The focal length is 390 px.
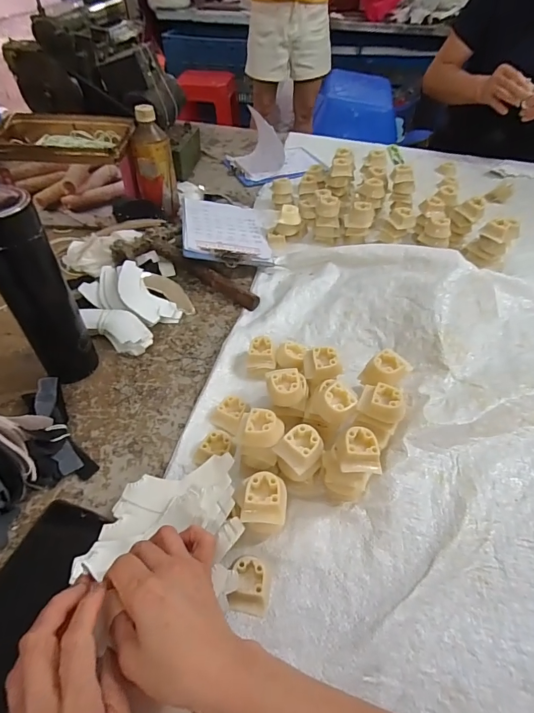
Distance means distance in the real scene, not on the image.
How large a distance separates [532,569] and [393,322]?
1.026 feet

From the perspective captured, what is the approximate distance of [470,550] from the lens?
1.211 ft

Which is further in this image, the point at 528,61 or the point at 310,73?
the point at 310,73

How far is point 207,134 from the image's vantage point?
3.452ft

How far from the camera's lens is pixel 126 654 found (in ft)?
0.84

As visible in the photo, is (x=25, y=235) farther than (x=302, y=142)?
No

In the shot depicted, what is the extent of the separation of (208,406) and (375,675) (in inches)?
11.67

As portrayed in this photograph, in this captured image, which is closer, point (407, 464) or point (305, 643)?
point (305, 643)

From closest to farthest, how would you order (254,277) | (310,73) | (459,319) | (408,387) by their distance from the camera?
1. (408,387)
2. (459,319)
3. (254,277)
4. (310,73)

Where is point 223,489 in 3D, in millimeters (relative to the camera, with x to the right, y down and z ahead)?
(-40, 122, 360)

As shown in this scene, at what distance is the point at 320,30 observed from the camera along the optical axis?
5.444 feet

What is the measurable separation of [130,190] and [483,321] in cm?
63.3

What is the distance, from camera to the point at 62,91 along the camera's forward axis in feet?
2.43

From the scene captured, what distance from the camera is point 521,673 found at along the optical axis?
311 mm

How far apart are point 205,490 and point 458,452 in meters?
0.28

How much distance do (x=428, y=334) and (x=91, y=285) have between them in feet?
1.63

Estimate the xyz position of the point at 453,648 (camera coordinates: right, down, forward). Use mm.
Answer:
(153, 239, 321)

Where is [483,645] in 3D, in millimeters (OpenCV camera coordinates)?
(179, 239, 324)

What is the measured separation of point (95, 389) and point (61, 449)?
0.303ft

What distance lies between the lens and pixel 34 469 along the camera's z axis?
395 millimetres

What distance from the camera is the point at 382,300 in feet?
1.86

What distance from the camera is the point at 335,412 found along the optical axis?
0.40m

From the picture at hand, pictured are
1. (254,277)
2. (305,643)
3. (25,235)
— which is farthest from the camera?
(254,277)
